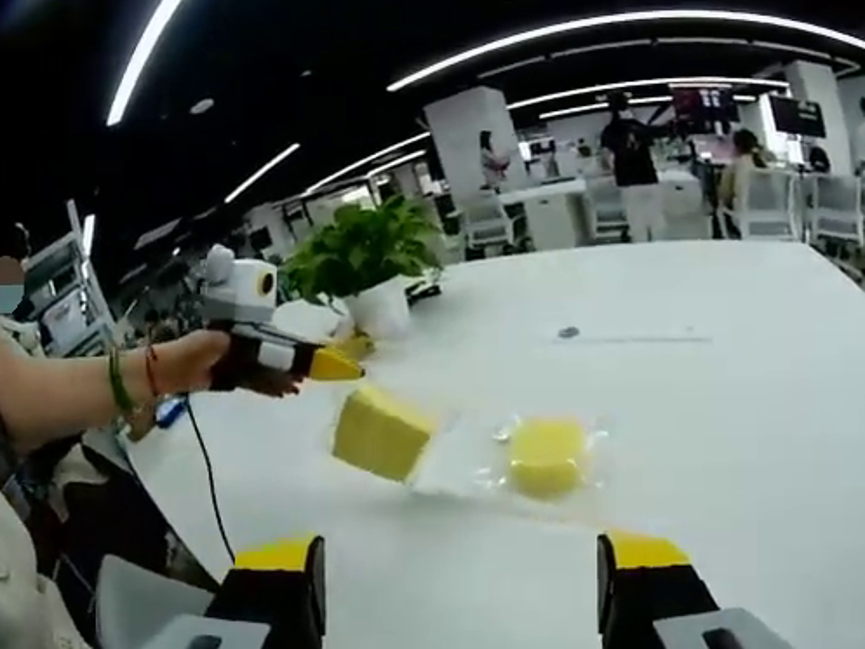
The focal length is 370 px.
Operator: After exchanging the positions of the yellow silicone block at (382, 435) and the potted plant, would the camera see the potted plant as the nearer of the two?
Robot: yes
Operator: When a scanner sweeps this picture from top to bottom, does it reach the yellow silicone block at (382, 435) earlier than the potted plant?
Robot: no
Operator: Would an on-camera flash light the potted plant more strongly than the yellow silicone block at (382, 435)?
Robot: no
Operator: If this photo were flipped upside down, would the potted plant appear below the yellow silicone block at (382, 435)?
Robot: yes
